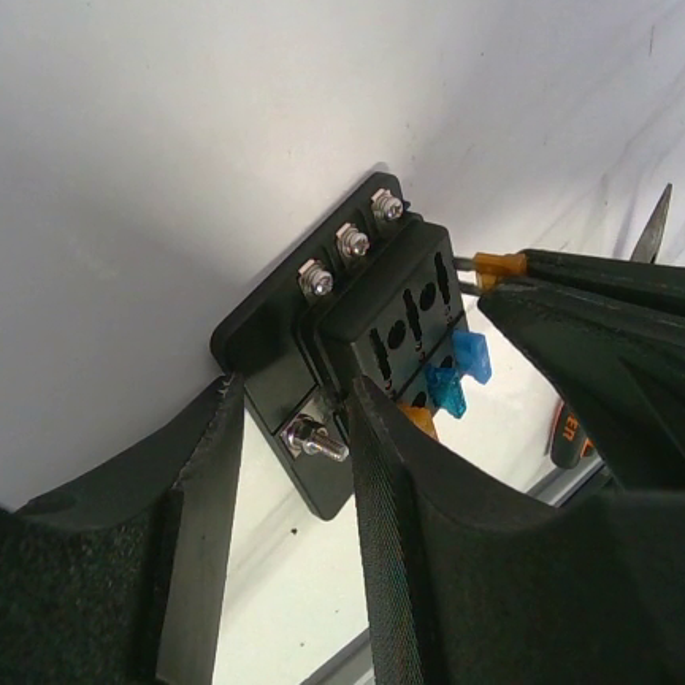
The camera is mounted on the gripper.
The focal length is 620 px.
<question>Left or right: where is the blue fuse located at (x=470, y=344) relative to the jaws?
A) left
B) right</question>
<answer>B)</answer>
